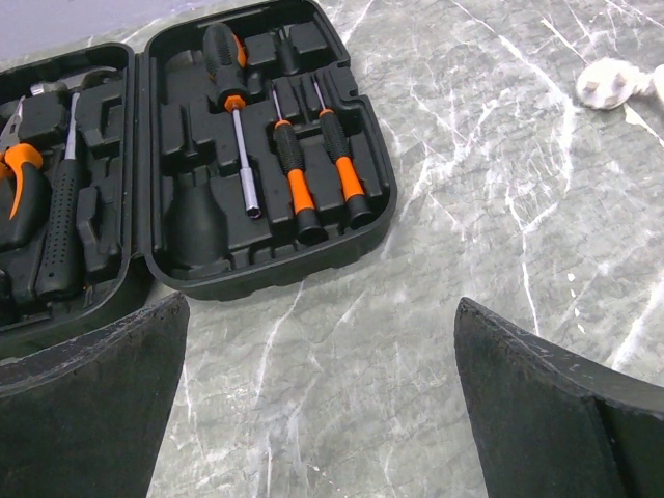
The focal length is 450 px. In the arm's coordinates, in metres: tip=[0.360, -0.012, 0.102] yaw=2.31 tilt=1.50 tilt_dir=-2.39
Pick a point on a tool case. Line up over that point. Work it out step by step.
Tool case: at (164, 227)
Where the gripper would land: (352, 390)
Error right in the picture: about -0.105 m
Error up in the picture: about 0.087 m
Picture right, in the arm's axes = (cos(yaw), sin(yaw)) = (cos(2.31), sin(2.31)) = (-0.674, 0.739)
Picture up, in the arm's axes = (-sin(yaw), cos(yaw)) = (-0.739, -0.674)
Move = error right * picture right + error up * picture up = -0.105 * (-0.674, 0.739) + 0.087 * (-0.739, -0.674) = (0.006, -0.136) m
Target = tip + move = (0.360, -0.012) + (0.006, -0.136) = (0.366, -0.148) m
Length of the move = sqrt(0.006^2 + (-0.136)^2) = 0.136 m
Lined up already (within 0.02 m)? 0.136 >= 0.02, so no
